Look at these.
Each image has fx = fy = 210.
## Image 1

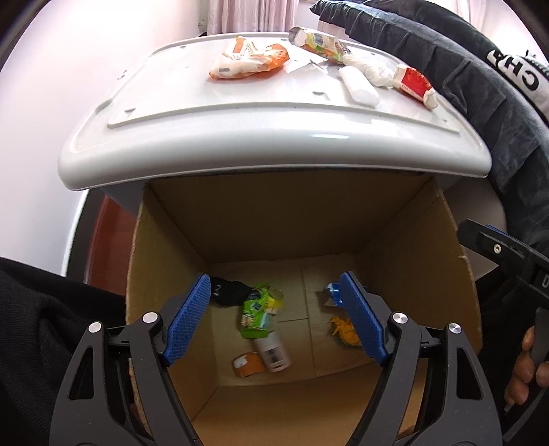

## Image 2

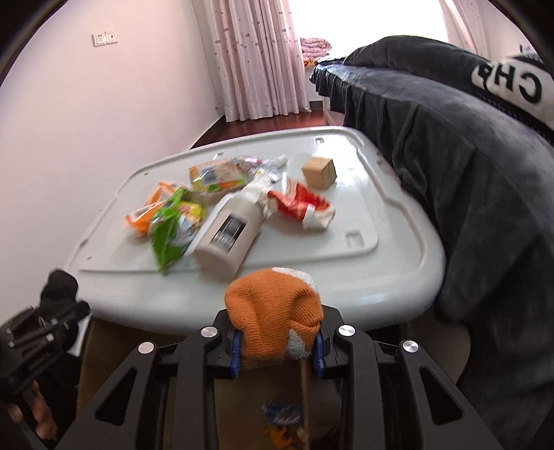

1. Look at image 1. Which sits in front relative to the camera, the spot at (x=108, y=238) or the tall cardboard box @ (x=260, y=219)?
tall cardboard box @ (x=260, y=219)
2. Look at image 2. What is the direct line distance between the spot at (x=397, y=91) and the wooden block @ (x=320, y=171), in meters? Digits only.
0.218
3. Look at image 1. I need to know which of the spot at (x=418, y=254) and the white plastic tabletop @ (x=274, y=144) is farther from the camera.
spot at (x=418, y=254)
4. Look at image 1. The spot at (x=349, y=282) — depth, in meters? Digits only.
0.100
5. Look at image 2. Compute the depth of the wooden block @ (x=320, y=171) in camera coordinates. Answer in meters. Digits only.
0.271
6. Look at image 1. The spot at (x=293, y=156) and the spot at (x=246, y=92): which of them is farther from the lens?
spot at (x=246, y=92)
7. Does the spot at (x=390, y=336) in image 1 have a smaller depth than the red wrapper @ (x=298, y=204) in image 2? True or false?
true
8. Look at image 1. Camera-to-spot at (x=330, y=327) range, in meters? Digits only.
0.390
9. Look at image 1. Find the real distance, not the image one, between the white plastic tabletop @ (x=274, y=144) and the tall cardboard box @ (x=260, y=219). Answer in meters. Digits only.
0.139
